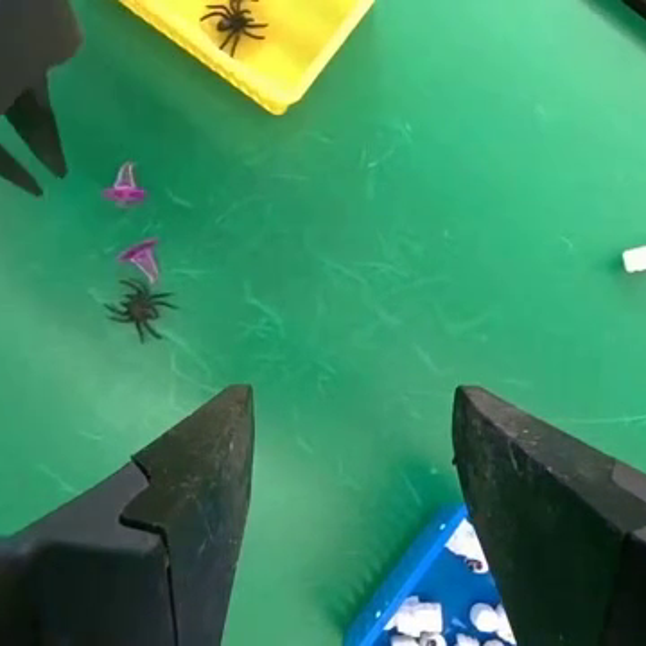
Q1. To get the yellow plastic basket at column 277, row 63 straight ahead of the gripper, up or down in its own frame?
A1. Up.

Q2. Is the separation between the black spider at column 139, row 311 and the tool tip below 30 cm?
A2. Yes.

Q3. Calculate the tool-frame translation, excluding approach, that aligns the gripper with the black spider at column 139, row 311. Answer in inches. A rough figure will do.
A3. Left by 4 in, then down by 2 in.

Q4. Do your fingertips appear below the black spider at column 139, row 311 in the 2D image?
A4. Yes.

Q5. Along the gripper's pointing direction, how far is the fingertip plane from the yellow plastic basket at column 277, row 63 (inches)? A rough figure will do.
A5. 9 in.

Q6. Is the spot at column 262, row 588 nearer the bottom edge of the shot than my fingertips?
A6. Yes.

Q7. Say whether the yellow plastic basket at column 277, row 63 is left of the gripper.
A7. Yes.

